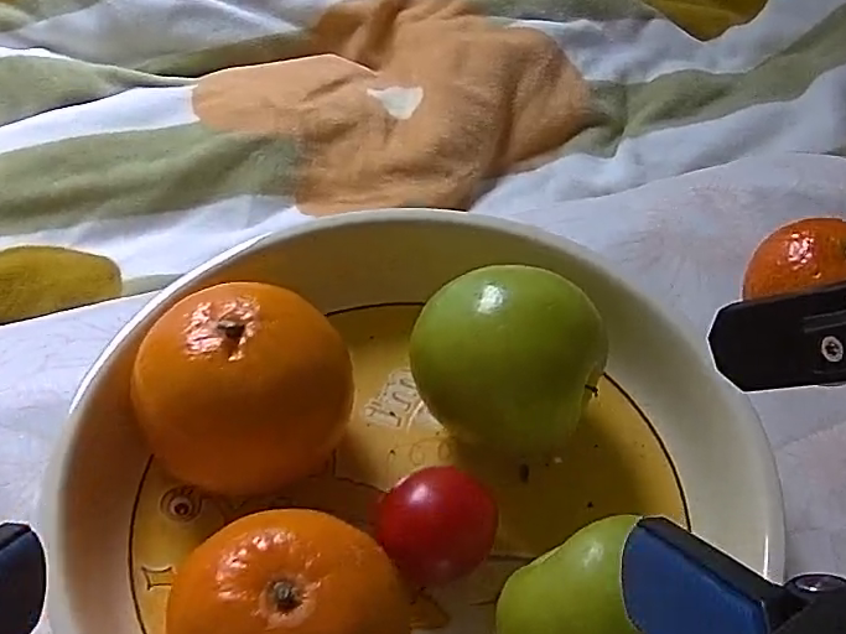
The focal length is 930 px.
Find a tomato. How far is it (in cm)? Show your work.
Pixel: (435, 526)
Opposite edges: (406, 477), (471, 572)
Size in the image = √((471 − 406)² + (572 − 477)²) = 115 px
Physical size ≈ 3.1 cm
Distance = focal length × physical size / size in the image = 930 × 3.1 / 115 = 25.1 cm
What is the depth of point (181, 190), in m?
0.601
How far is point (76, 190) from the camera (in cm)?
60.3
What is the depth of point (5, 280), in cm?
56.7
